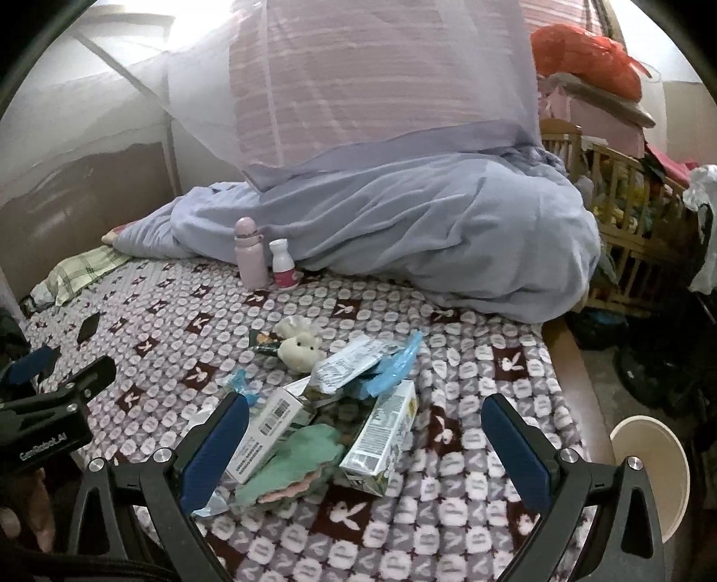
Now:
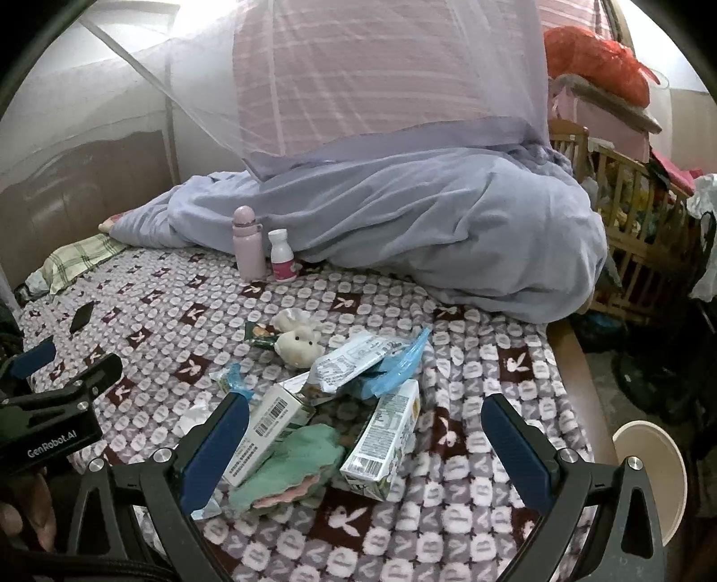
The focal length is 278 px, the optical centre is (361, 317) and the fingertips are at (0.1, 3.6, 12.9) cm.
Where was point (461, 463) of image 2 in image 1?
[457, 459]
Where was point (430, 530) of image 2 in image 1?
[426, 523]
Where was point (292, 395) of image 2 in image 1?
[294, 397]
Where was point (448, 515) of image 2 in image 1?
[444, 508]
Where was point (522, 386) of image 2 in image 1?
[517, 384]
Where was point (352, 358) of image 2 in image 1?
[351, 361]
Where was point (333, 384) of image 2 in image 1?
[332, 385]
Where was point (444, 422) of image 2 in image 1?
[440, 421]
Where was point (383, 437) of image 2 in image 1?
[379, 434]
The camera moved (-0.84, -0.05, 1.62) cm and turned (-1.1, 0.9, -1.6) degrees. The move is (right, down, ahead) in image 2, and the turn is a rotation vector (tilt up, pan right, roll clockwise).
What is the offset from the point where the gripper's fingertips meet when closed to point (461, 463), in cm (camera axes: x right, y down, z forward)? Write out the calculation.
In image 1: (457, 459)
Lens distortion: too large to triangulate
Depth by eye ≈ 22.7 cm
Right of the camera ≈ 9.7 cm
Down from the camera ≈ 14.0 cm
From the fingertips = (right, down, depth) − fingertips = (9.7, 14.0, 22.7) − (0.1, 3.6, 12.9) = (9.6, 10.4, 9.8) cm
Between the fingers? no
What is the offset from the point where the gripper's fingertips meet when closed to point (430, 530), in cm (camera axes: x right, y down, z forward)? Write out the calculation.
In image 1: (426, 523)
Lens distortion: too large to triangulate
Depth by eye ≈ 17.5 cm
Right of the camera ≈ 5.8 cm
Down from the camera ≈ 17.8 cm
From the fingertips = (right, down, depth) − fingertips = (5.8, 17.8, 17.5) − (0.1, 3.6, 12.9) = (5.7, 14.2, 4.6) cm
Between the fingers? no
